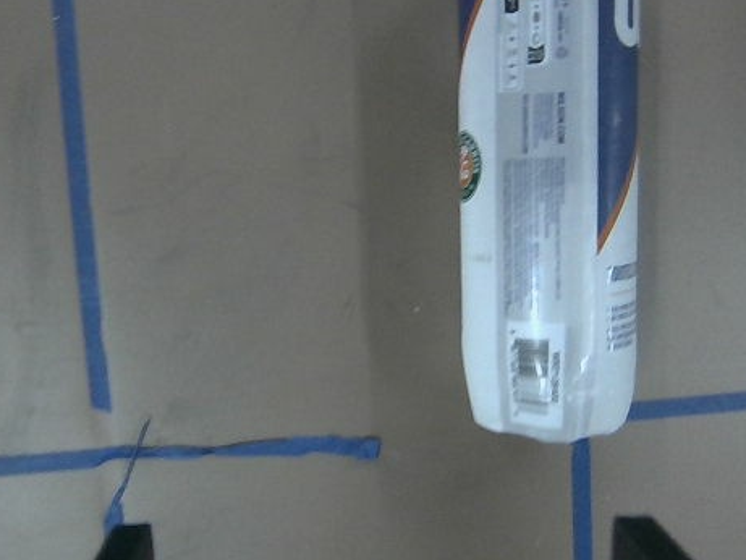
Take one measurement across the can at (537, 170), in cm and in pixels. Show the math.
True size ≈ 7.0 cm
Opposite edges: (460, 170), (636, 170)
Apparent size = 636 − 460 = 176 px
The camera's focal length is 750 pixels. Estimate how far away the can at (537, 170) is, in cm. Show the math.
Depth = focal length × true size / apparent size = 750 × 7.0 / 176 = 29.8 cm
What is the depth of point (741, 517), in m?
0.388
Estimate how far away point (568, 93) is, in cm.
29.1
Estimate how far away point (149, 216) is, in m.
0.358
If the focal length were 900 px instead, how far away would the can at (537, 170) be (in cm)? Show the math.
Depth = focal length × true size / apparent size = 900 × 7.0 / 176 = 35.8 cm
